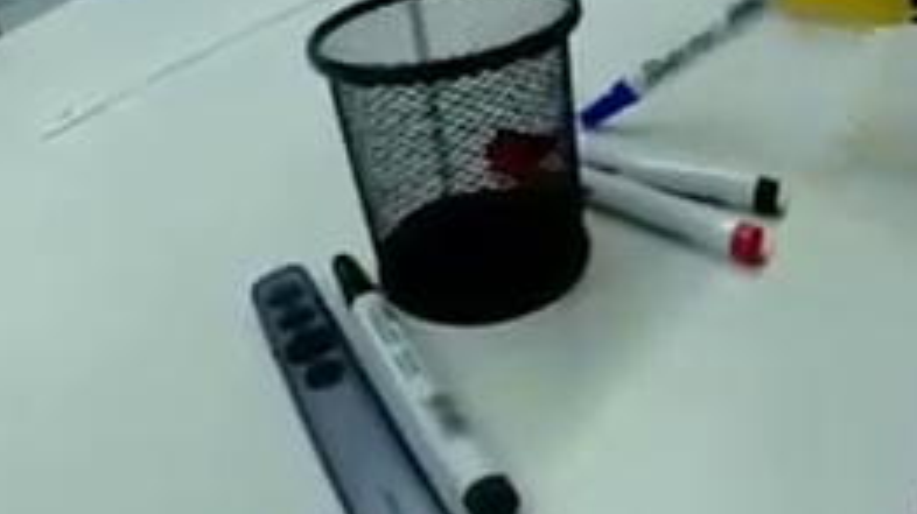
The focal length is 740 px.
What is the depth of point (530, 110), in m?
0.217
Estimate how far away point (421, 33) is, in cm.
26.6
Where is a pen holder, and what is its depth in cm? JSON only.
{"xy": [449, 71], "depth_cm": 19.5}
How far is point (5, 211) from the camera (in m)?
0.398
